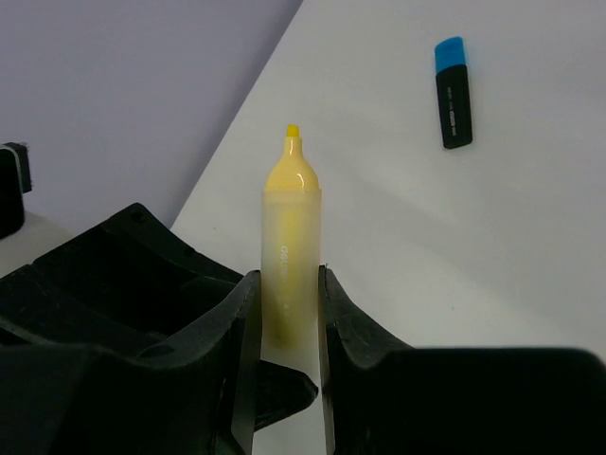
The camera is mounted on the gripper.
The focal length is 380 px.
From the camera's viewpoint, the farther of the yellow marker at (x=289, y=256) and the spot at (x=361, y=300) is the spot at (x=361, y=300).
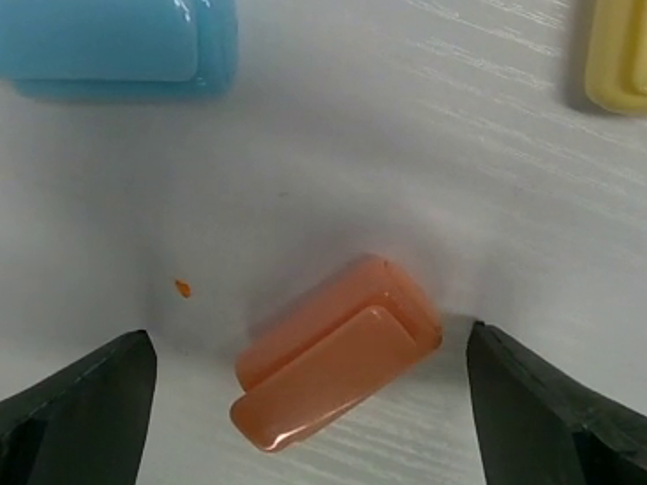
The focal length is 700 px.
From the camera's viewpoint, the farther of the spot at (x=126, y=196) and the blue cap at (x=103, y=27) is the spot at (x=126, y=196).
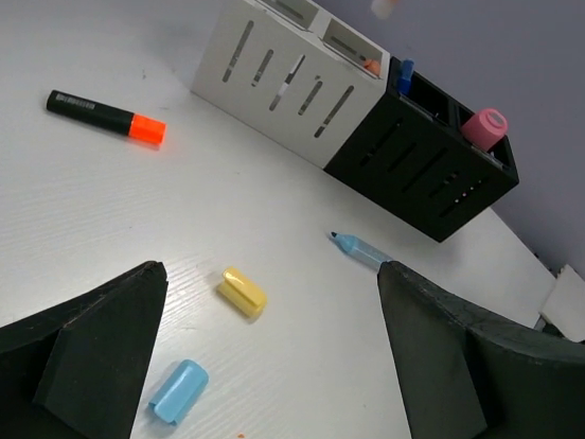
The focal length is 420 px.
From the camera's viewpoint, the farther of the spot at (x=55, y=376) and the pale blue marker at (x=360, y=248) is the pale blue marker at (x=360, y=248).
